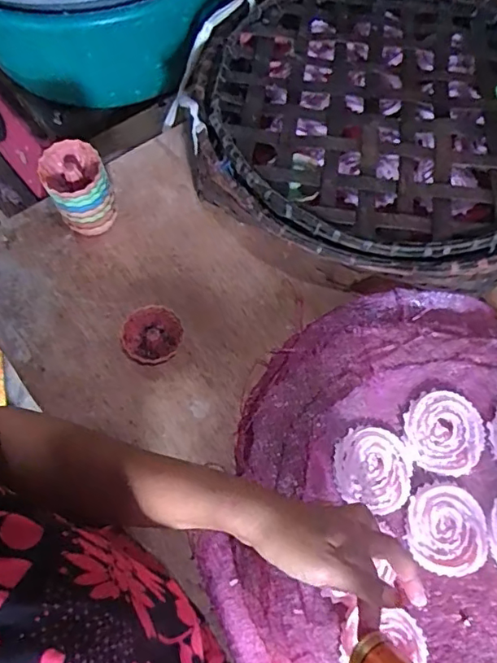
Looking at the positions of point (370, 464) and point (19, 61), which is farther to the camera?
point (19, 61)

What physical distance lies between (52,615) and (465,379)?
0.428 m

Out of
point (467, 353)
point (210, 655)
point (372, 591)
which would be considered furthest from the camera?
point (467, 353)

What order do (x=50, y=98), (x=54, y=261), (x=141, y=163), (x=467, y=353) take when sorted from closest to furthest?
(x=467, y=353) < (x=54, y=261) < (x=141, y=163) < (x=50, y=98)

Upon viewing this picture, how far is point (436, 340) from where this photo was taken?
21.19 inches

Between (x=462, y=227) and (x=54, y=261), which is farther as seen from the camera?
(x=54, y=261)

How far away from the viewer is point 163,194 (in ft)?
2.081

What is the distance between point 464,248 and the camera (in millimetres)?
507

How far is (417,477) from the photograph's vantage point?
1.585 ft

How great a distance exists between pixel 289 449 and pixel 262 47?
473 mm

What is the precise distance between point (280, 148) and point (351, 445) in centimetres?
31.3

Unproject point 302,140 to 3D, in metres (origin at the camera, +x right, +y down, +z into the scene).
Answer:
(0.058, -0.202, 0.569)

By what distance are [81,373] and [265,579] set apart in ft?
0.875

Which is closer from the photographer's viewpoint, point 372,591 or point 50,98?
point 372,591

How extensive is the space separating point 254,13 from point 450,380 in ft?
1.608

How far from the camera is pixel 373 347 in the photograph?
21.00 inches

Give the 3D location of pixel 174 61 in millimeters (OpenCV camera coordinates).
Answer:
(-100, -361, 718)

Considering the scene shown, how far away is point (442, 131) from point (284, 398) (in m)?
0.346

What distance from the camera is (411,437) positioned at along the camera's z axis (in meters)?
0.496

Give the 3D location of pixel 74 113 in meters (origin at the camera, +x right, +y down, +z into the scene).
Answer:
(-0.254, -0.316, 0.774)

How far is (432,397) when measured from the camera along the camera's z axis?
0.512 meters

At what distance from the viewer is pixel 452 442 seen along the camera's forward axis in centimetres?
49.6

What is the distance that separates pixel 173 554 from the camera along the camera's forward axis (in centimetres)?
46.5
